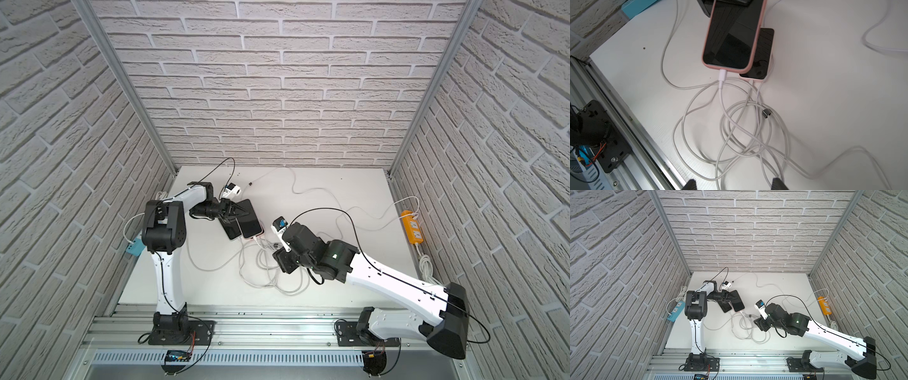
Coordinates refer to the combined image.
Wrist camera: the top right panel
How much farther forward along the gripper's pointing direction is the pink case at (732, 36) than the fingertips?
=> 13.3 centimetres
